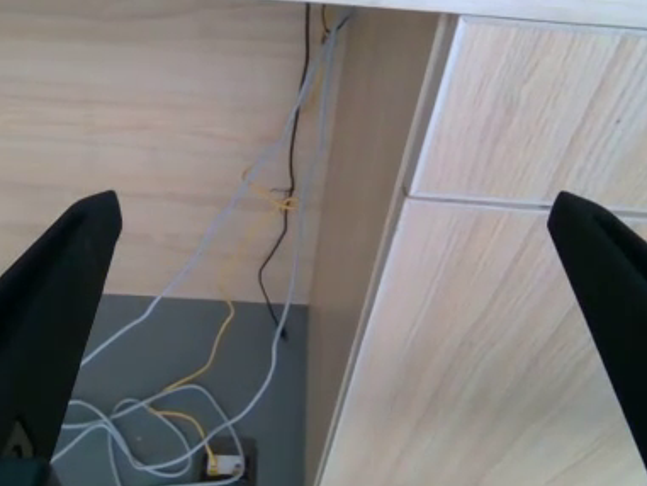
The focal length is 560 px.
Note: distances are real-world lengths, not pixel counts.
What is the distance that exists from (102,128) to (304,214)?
38.8 centimetres

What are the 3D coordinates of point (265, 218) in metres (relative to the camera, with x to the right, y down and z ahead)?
(-0.112, -0.046, 1.069)

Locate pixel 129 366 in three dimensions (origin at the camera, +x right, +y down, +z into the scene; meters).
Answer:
(-0.400, 0.254, 1.136)

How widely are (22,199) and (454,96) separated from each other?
968 millimetres

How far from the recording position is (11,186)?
3.325 feet

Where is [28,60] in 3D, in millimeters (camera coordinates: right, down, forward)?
(-452, -279, 823)

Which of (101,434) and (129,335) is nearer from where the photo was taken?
(101,434)

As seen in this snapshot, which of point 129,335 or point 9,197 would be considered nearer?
point 9,197

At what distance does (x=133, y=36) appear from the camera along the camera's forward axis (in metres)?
0.795

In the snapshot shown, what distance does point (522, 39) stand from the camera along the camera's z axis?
0.303 m

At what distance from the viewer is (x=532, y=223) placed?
0.399 meters

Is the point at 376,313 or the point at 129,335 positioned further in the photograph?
the point at 129,335

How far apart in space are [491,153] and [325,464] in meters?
0.514

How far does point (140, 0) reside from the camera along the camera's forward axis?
2.498ft

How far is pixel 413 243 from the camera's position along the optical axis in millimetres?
415

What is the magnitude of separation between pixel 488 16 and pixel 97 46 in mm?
686

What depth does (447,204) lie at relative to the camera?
38.6 centimetres

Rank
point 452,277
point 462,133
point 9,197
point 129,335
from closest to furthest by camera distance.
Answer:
point 462,133, point 452,277, point 9,197, point 129,335

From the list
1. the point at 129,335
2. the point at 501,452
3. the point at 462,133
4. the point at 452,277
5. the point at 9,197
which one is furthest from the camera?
the point at 129,335

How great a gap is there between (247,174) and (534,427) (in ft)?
1.988

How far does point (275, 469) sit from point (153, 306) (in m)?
0.434

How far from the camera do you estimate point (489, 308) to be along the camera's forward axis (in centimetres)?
47.3

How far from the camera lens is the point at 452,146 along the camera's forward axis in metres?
0.351
